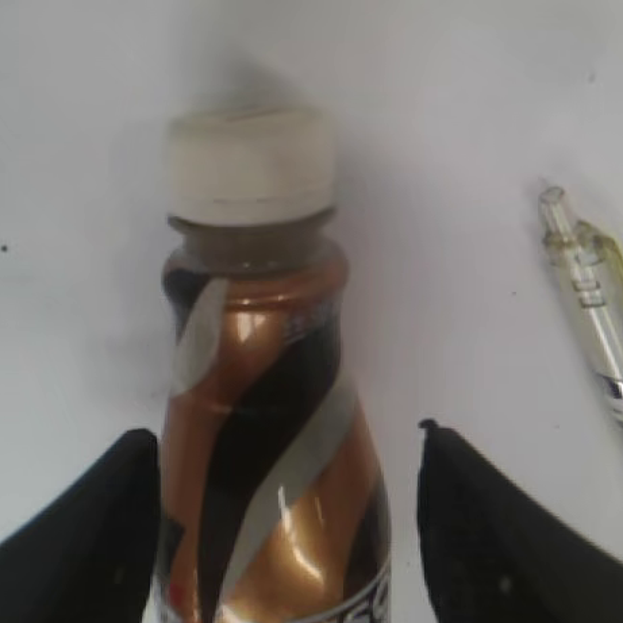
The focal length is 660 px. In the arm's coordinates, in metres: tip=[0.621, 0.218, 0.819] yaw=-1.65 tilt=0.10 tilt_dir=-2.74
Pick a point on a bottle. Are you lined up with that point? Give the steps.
Bottle: at (273, 543)
Where the gripper would land: (290, 455)
Gap right in the image ≈ -0.004 m
Gap up in the image ≈ -0.017 m
Image right, in the arm's axes = (cos(yaw), sin(yaw)) = (cos(-1.65), sin(-1.65)) = (-0.079, -0.997)
Image up, in the arm's axes = (-sin(yaw), cos(yaw)) = (0.997, -0.079)
Move = gap right × image right + gap up × image up = -0.004 × (-0.079, -0.997) + (-0.017) × (0.997, -0.079) = (-0.017, 0.005) m
Goal = tip + move = (0.621, 0.218) + (-0.017, 0.005) = (0.604, 0.223) m
Length of the move = √((-0.017)² + 0.005²) = 0.018 m
Lined up (within 0.02 m)? 0.018 < 0.02, so yes
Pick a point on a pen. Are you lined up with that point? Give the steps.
Pen: at (585, 257)
Where the gripper would land: (290, 455)
Gap right in the image ≈ 0.070 m
Gap up in the image ≈ 0.023 m
Image right, in the arm's axes = (cos(yaw), sin(yaw)) = (cos(-1.65), sin(-1.65)) = (-0.079, -0.997)
Image up, in the arm's axes = (-sin(yaw), cos(yaw)) = (0.997, -0.079)
Move = gap right × image right + gap up × image up = 0.070 × (-0.079, -0.997) + 0.023 × (0.997, -0.079) = (0.017, -0.072) m
Goal = tip + move = (0.621, 0.218) + (0.017, -0.072) = (0.638, 0.146) m
Length of the move = √(0.017² + (-0.072)²) = 0.074 m
Lined up (within 0.02 m)? 0.074 ≥ 0.02, so no
